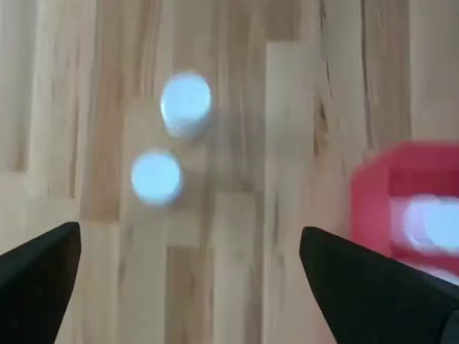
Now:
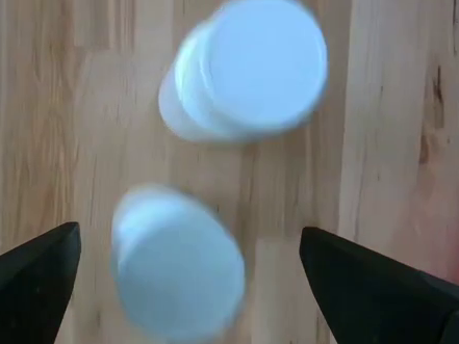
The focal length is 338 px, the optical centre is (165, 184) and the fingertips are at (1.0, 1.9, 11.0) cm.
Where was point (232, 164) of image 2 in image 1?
[202, 153]
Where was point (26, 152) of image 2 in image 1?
[101, 147]
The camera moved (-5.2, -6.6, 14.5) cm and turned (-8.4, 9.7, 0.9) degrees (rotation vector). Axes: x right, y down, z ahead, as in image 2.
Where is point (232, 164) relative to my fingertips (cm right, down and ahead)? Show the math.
In image 1: (202, 153)
Lens distortion: small
Without the rotation = (202, 153) rotated by (8.4, -9.7, -0.9) degrees = (144, 102)
Disparity in x = 144 − 232 = -88 px
Pixels from centre = 144 − 165 = -21 px
Depth = (focal length × move right − pixels from centre × move ahead) / disparity = (338 × (-5.2) − (-21) × 14.5) / (-88) = (-1757.6 − (-304.5)) / (-88) = -1453.1 / (-88) = 16.5 cm
Right of the camera = (x − centre x) × depth / focal length = (232 − 165) × 16.5 / 338 = 3.3 cm
Down from the camera = (y − centre y) × depth / focal length = (164 − 184) × 16.5 / 338 = -1.0 cm
From the fingertips = (right, down, depth) − fingertips = (3.3, -1.0, 16.5) − (1.0, 1.9, 11.0) = (2.3, -2.9, 5.5) cm
If I closed now, would that point be between the fingertips? no
